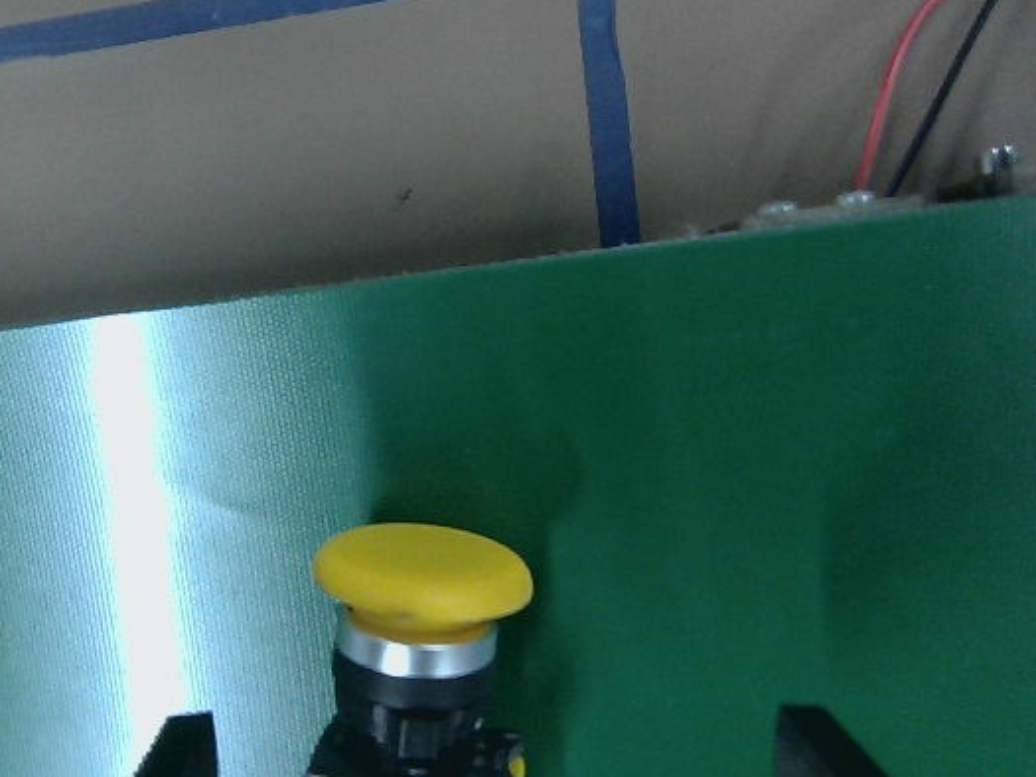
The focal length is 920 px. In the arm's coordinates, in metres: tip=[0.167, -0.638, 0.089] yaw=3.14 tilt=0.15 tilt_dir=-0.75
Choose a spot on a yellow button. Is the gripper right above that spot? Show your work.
Yellow button: pixel (411, 582)
Going straight down, the gripper lands at: (492, 705)
Gap right in the picture ≈ -0.013 m
Gap up in the picture ≈ 0.025 m
Picture right, in the arm's axes = (cos(yaw), sin(yaw)) = (cos(3.14), sin(3.14)) = (-1.000, 0.002)
Picture up, in the arm's axes = (-sin(yaw), cos(yaw)) = (-0.002, -1.000)
Move = gap right × picture right + gap up × picture up = -0.013 × (-1.000, 0.002) + 0.025 × (-0.002, -1.000) = (0.013, -0.025) m
Goal = tip + move = (0.167, -0.638) + (0.013, -0.025) = (0.180, -0.663) m
Distance to move = √(0.013² + (-0.025)²) = 0.028 m
Lined up (within 0.02 m)? 0.028 ≥ 0.02, so no
